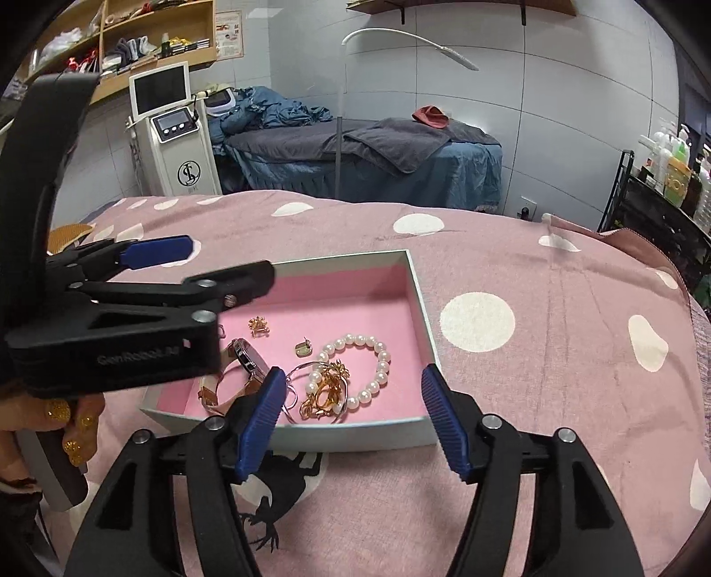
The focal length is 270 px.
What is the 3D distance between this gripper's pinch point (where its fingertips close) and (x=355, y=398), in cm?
6.1

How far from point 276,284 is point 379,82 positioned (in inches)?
64.87

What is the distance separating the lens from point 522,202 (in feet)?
3.456

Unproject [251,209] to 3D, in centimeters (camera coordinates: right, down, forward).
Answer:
(-18.0, -15.6, 43.1)

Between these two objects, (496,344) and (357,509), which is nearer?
(357,509)

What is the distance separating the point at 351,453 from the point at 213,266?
28.1 centimetres

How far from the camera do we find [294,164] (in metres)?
1.027

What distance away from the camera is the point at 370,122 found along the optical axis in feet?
4.413

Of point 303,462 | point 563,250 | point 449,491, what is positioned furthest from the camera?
point 563,250

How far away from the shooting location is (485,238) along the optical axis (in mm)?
308

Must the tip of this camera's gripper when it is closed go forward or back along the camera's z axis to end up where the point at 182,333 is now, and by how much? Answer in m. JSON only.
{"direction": "back", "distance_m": 0.062}

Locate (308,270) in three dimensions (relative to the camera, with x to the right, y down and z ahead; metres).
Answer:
(-0.041, -0.025, 0.238)

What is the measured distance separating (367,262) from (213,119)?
196.9 centimetres

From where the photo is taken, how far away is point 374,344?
0.212m

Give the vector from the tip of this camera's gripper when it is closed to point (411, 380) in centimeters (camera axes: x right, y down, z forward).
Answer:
(4.0, 2.2, 6.0)

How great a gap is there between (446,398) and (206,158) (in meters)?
1.549

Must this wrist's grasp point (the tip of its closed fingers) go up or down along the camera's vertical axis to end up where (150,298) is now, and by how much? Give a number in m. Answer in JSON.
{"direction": "up", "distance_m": 0.037}

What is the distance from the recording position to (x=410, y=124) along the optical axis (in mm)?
720

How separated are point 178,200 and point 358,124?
1147 mm

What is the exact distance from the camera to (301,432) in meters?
0.128

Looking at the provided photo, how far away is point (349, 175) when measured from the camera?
0.794 meters

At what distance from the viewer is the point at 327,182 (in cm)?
92.7

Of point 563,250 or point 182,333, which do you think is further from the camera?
point 563,250

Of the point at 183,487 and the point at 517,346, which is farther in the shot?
the point at 517,346

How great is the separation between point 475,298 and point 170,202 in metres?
0.651

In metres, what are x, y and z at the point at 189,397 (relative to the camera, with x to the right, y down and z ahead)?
(-0.139, 0.083, 0.187)

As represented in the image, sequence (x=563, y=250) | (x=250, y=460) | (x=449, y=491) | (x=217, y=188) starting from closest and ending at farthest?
(x=250, y=460) < (x=449, y=491) < (x=563, y=250) < (x=217, y=188)
